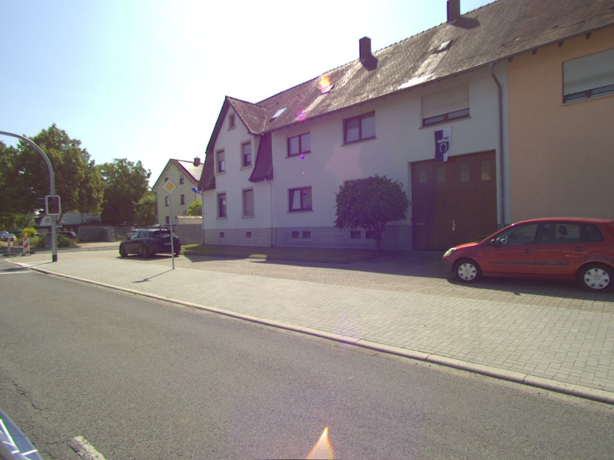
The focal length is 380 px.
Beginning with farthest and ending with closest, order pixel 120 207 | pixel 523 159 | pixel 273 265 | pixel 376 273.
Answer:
pixel 120 207, pixel 273 265, pixel 523 159, pixel 376 273

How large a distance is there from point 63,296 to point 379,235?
11.0 m

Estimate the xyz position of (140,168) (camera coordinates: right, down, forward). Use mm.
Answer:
(-28909, -10465, 65909)

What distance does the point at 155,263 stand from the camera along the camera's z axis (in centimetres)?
1808

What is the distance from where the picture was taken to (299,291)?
30.5ft

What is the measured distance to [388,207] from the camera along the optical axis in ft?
46.6

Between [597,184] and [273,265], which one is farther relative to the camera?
[273,265]

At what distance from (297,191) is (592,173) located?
13.3 m

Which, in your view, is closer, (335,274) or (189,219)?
(335,274)

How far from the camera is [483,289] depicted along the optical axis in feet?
28.4

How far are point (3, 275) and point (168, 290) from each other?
384 inches

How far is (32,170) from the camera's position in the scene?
37.7 m

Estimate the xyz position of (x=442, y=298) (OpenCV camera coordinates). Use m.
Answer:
(2.81, 1.38, 7.99)

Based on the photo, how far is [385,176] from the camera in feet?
55.6

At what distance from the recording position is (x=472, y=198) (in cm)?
1451

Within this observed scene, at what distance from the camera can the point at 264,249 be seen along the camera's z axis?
76.3 feet

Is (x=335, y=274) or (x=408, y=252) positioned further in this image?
(x=408, y=252)

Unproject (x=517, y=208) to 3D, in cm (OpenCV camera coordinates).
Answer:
(715, -71, 1310)

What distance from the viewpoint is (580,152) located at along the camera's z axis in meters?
11.8

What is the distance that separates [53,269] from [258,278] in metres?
11.1

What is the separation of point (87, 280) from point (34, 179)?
3125 centimetres

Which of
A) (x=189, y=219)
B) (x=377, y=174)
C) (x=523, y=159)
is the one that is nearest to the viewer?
(x=523, y=159)

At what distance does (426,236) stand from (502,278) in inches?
294
